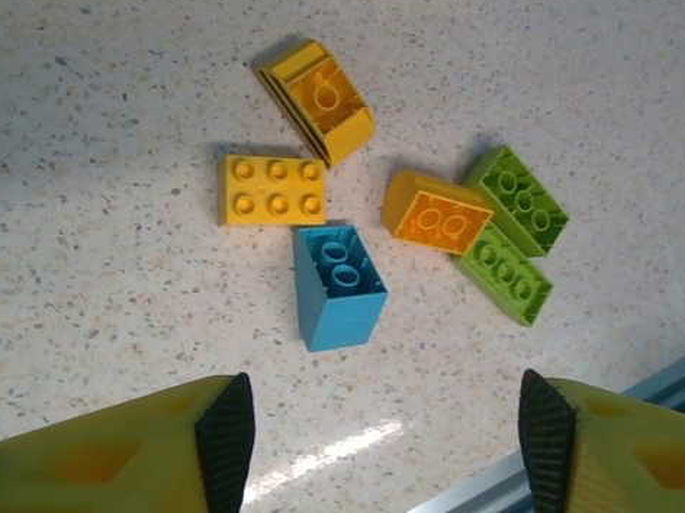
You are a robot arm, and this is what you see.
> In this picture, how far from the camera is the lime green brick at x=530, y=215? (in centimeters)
About 33.3 cm
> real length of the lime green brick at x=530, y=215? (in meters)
About 0.068 m
